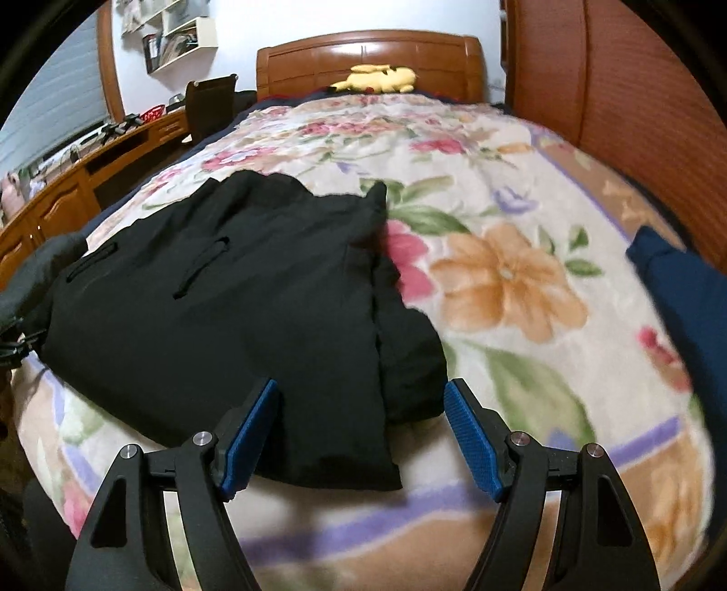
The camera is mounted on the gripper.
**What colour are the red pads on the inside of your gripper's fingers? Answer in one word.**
Blue

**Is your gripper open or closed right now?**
The gripper is open, with a wide gap between its fingers.

**In terms of depth, which comes first from the camera: the surface at (120, 356) or the cream floral-patterned blanket seen at (509, 273)?**
The surface at (120, 356).

**Please determine how far apart the surface at (477, 520) and the surface at (300, 394) are.**
~10.4 cm.

**How far away does the surface at (477, 520) sit from the point where this was shot?**
~9.8 cm.

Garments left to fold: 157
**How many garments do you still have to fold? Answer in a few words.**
157 garments

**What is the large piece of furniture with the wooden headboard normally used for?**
It is normally used for sleeping on.

